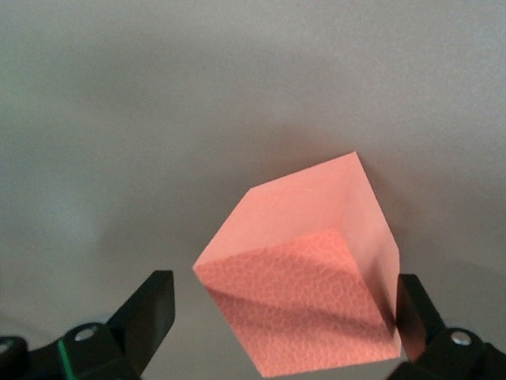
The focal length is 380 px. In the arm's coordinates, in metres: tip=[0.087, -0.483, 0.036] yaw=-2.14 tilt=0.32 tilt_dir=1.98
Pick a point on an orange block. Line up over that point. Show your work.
Orange block: at (302, 266)
Where the gripper would land: (286, 292)
Error right in the image: about 0.013 m
Error up in the image: about 0.035 m
Image right, in the arm's axes = (cos(yaw), sin(yaw)) = (cos(-2.14), sin(-2.14)) = (-0.539, -0.842)
Image up, in the arm's axes = (-sin(yaw), cos(yaw)) = (0.842, -0.539)
Move = error right * image right + error up * image up = 0.013 * (-0.539, -0.842) + 0.035 * (0.842, -0.539) = (0.022, -0.030) m
Goal = tip + move = (0.087, -0.483) + (0.022, -0.030) = (0.109, -0.513) m
Distance to move = sqrt(0.022^2 + (-0.030)^2) = 0.037 m
Already lined up (within 0.02 m)? 0.037 >= 0.02, so no
